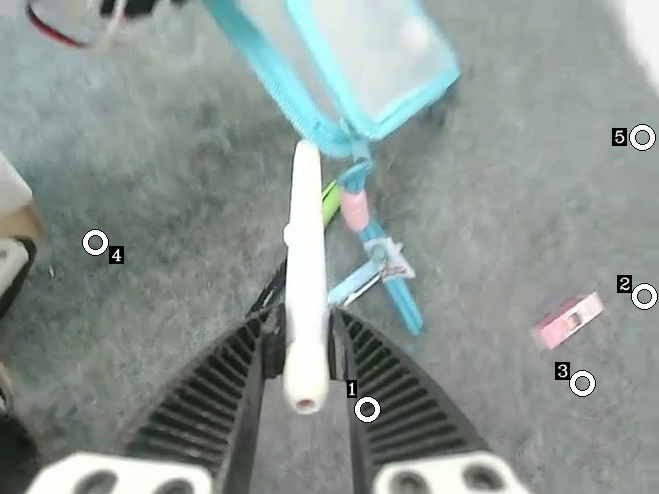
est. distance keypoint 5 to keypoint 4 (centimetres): 45.5
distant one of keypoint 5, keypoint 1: keypoint 5
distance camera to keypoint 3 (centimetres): 35.8
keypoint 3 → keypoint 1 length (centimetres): 32.8
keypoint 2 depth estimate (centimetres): 39.0
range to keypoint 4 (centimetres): 28.3
